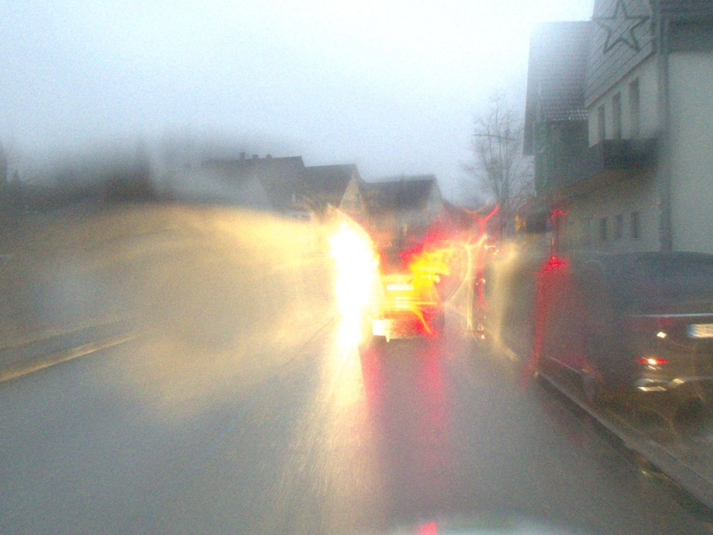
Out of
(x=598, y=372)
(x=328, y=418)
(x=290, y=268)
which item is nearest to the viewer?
(x=328, y=418)

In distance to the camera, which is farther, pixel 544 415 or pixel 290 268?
pixel 290 268

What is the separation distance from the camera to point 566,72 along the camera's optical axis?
3709 centimetres

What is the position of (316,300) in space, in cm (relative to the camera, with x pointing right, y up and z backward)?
(-75, -60, -1619)

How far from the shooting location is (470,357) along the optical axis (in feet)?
41.3

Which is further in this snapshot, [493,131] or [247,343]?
[493,131]

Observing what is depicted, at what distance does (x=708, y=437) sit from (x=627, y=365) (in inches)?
35.9

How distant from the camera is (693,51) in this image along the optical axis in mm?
18427

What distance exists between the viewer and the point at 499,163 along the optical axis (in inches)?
953

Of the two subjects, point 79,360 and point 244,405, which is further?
point 79,360

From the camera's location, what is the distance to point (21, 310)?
1291cm

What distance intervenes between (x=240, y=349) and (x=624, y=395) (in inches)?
286

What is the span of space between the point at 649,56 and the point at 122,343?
42.7 ft

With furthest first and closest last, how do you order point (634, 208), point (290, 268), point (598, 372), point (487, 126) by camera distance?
1. point (290, 268)
2. point (487, 126)
3. point (634, 208)
4. point (598, 372)

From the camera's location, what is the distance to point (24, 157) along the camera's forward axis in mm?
56414

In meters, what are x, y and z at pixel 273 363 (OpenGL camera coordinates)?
(-1.14, -1.27, -11.86)

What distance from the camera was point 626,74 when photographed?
829 inches

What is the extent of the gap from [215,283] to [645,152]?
13.3 m

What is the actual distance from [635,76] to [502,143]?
513cm

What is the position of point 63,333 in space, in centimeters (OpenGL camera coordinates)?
(-464, -99, -1380)

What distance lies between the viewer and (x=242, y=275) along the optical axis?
3005cm

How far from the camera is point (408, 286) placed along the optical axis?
1632 centimetres

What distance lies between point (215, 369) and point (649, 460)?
588 centimetres
